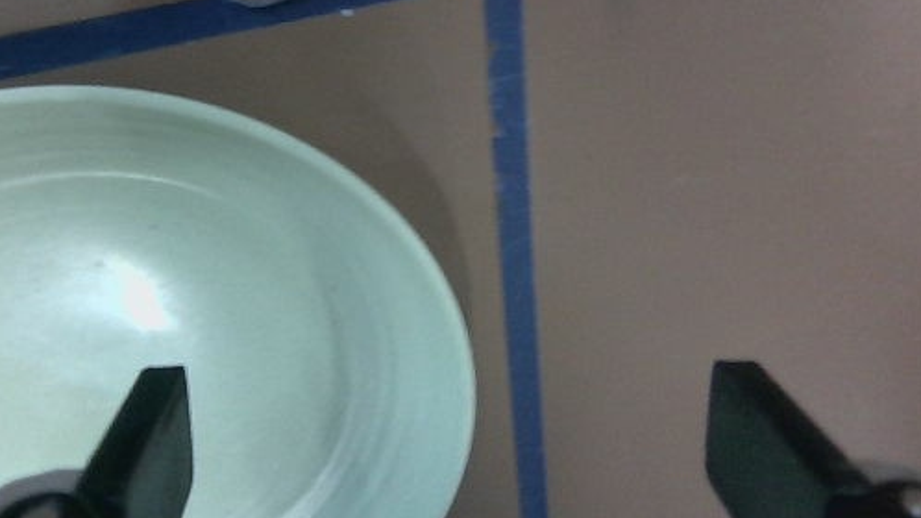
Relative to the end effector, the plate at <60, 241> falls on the left.
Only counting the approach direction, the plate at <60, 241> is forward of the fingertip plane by 4.9cm.
